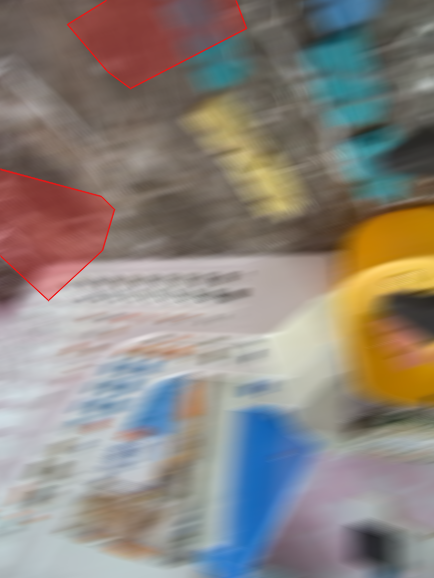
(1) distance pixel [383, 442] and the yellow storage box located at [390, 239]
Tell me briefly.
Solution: The distance is about 60.3 cm.
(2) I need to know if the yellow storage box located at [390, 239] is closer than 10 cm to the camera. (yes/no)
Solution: no
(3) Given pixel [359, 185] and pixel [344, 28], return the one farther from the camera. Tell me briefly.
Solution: Pixel [359, 185], it's more distant.
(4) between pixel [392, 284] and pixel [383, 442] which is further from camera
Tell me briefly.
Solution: That's pixel [383, 442].
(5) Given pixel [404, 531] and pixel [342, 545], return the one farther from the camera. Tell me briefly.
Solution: pixel [342, 545]
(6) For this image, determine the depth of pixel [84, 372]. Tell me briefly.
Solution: Somewhere near 30.1 cm.
